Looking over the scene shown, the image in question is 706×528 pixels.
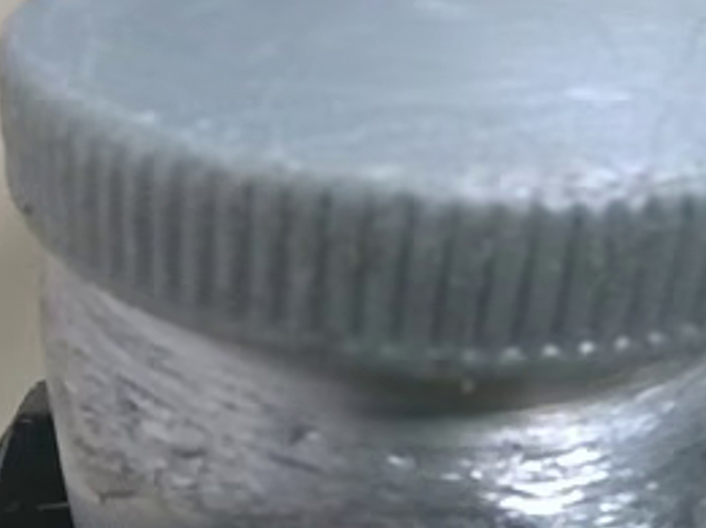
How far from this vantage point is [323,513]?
54mm

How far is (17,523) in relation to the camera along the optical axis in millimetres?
66

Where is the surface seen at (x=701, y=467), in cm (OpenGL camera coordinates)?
(1.8, -1.1, -5.9)

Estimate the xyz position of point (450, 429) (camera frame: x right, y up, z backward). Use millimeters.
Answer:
(5, -8, -53)

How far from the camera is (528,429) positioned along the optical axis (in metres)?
0.054

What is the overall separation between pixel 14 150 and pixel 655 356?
0.113 ft

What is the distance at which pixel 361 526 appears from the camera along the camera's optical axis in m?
0.054

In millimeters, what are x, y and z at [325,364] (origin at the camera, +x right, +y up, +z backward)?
(-1, -5, -52)

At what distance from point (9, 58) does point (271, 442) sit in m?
0.025

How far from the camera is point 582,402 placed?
54mm

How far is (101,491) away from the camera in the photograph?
0.194ft

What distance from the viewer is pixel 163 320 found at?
5.3 cm

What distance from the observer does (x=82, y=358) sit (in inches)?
2.25

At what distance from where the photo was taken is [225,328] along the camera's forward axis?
52 mm
